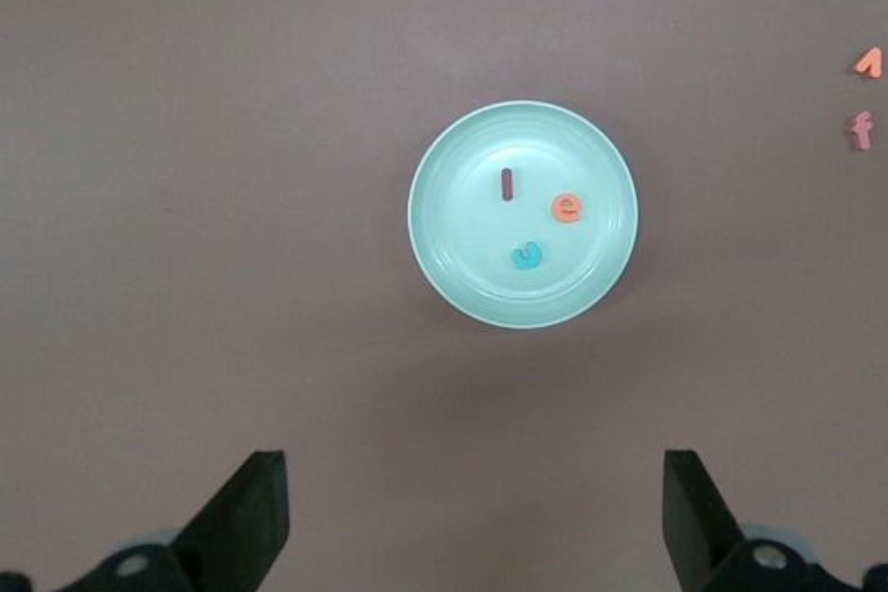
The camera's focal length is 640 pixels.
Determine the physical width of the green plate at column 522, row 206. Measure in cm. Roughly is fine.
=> 20 cm
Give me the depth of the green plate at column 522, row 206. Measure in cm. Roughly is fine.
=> 57 cm
